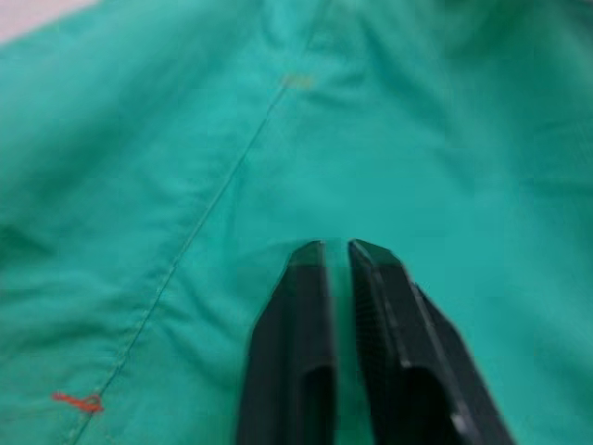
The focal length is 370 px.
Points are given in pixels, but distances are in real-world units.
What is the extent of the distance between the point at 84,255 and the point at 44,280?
10 mm

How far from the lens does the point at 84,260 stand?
0.296 feet

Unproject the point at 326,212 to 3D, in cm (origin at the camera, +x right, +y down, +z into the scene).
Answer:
(0.9, -0.2, 10.5)

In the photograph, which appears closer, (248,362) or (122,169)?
(248,362)

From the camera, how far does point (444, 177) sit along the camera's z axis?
114 mm

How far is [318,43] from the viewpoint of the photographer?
125 millimetres

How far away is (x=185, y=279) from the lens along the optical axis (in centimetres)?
9.4

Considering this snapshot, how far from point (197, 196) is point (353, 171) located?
4.7cm

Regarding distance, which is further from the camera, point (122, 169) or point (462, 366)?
point (122, 169)

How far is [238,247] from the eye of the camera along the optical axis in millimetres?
99

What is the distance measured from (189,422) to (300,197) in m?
0.062

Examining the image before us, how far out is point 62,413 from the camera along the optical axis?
0.261ft

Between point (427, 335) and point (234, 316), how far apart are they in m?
0.047

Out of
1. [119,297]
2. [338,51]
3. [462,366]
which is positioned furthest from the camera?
[338,51]

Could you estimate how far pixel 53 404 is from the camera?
0.081m

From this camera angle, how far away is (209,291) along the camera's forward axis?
0.094m

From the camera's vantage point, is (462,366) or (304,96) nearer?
(462,366)

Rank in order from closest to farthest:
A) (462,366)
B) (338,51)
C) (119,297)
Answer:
1. (462,366)
2. (119,297)
3. (338,51)

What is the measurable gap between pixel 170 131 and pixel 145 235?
0.101ft

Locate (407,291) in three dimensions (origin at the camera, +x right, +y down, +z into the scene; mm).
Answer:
(21, 13, 70)

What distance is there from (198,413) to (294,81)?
3.90 inches

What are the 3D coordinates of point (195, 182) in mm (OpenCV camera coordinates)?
(-28, -11, 103)

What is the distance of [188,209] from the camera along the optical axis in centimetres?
10.0
